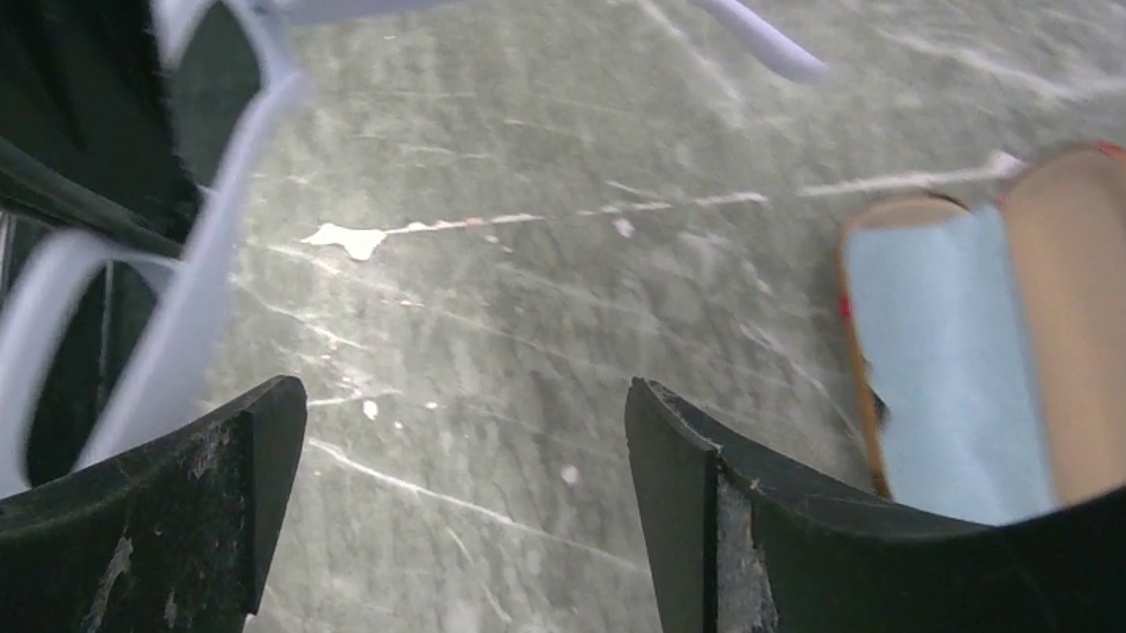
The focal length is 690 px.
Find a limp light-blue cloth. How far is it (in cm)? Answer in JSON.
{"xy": [939, 322], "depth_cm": 26.4}
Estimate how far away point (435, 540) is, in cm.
29.9
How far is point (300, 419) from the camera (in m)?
0.15
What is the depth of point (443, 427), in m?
0.31
